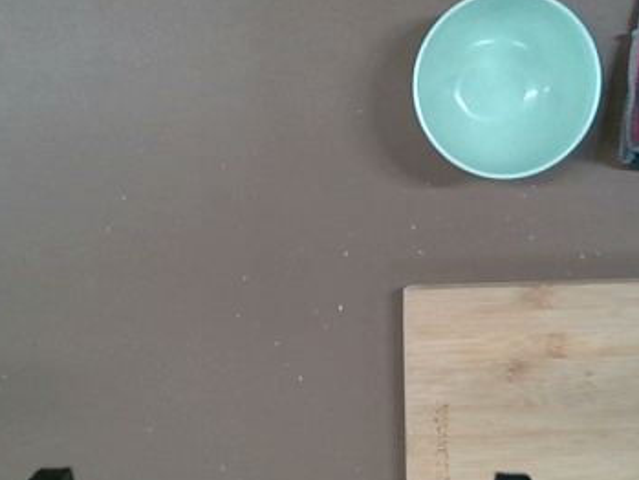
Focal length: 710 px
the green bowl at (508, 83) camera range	48.5 centimeters
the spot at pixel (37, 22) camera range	51.1 centimeters
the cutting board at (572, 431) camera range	52.3 centimeters
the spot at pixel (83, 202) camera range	53.0 centimeters
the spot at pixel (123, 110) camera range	51.8 centimeters
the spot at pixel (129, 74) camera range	51.3 centimeters
